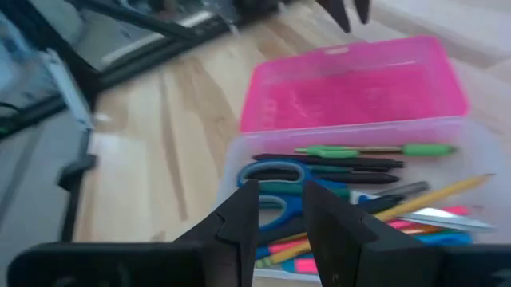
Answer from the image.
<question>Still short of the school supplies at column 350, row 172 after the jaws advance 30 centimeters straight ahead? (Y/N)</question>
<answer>N.</answer>
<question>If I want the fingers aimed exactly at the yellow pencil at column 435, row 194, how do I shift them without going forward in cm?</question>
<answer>Move 13 centimeters to the right and 5 centimeters down to align with the yellow pencil at column 435, row 194.</answer>
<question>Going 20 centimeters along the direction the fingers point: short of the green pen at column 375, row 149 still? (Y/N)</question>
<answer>N.</answer>
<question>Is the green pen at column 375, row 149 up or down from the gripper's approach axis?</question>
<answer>For pointing at the green pen at column 375, row 149, the required vertical shift in gripper coordinates is down.</answer>
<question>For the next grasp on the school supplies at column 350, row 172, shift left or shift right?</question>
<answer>Right, I think.</answer>
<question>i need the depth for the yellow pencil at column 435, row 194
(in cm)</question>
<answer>I'd say 21 centimeters.</answer>
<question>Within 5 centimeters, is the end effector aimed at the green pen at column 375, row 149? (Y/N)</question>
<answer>N.</answer>
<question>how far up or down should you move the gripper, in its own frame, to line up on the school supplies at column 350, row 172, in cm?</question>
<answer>The up/down move of the end effector in its own frame that lines it up with the school supplies at column 350, row 172 is 5 centimeters down.</answer>
